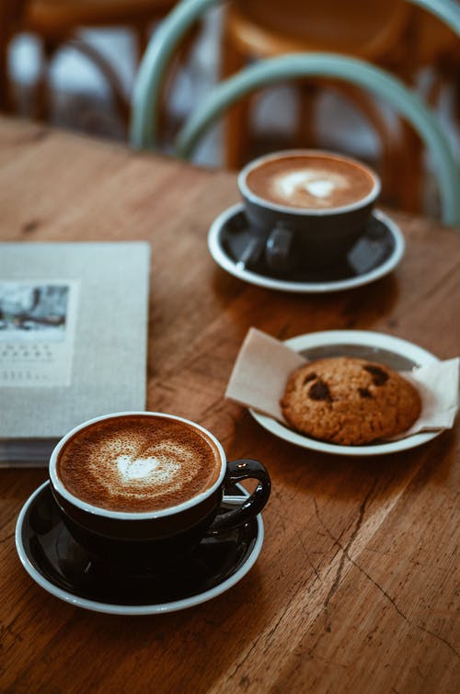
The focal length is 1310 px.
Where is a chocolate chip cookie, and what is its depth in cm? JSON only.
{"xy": [349, 401], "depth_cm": 85.7}
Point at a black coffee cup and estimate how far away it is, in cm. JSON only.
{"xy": [159, 525], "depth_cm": 69.8}
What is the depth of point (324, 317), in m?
1.020
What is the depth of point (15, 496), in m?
0.810
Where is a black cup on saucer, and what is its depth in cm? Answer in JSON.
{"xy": [148, 489], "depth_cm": 71.5}
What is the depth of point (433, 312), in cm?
102.4
